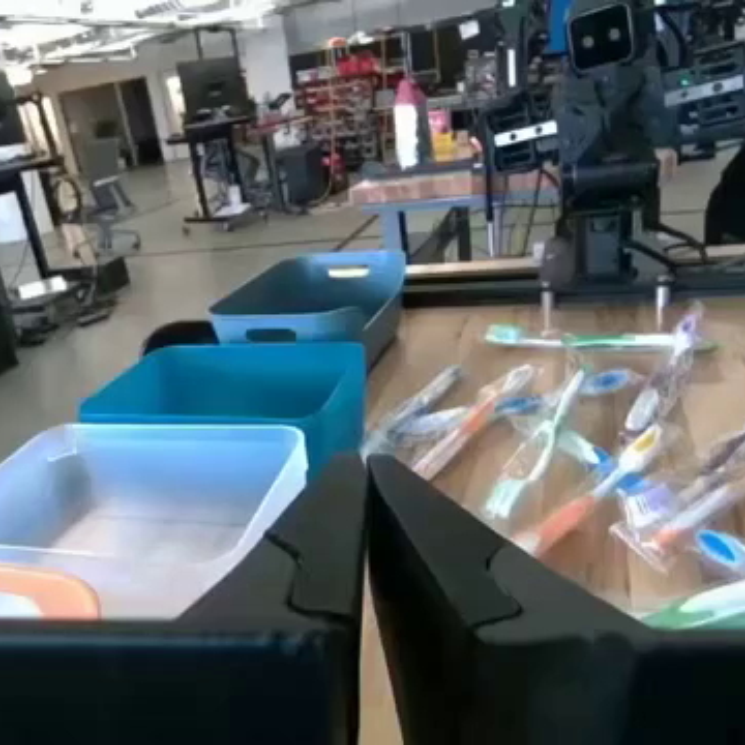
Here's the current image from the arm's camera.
Measured sideways from the fingers, the position of the toothbrush at x=570, y=516 is 14.0 centimeters to the right.
The axial distance from the jaws to the toothbrush at x=570, y=516 is 22.9 centimeters.
According to the wrist camera, the toothbrush at x=570, y=516 sits relative to the claw's center line at 14.5 centimeters down.
